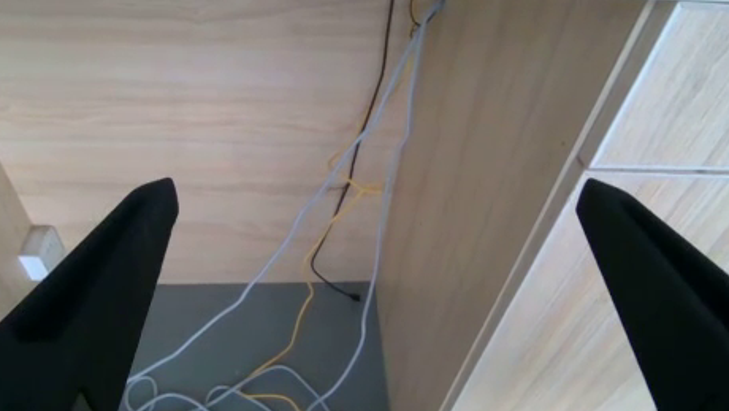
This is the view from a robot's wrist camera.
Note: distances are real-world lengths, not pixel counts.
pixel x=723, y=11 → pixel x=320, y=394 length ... 36.0 in.
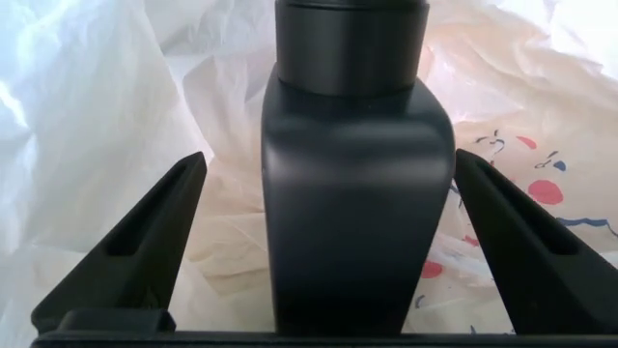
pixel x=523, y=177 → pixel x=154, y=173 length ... 8.5 in.
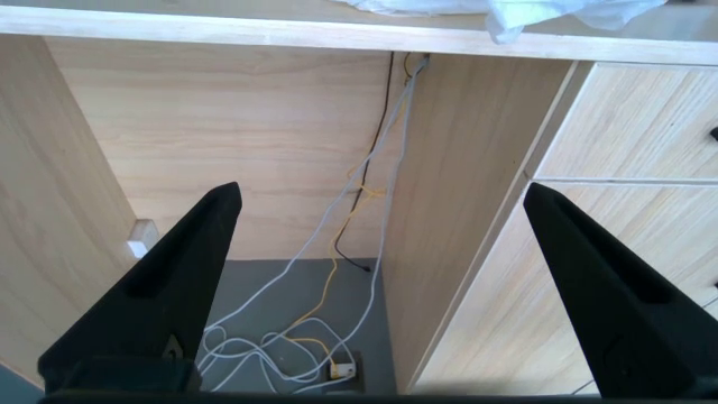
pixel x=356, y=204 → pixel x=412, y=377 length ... 18.1 in.
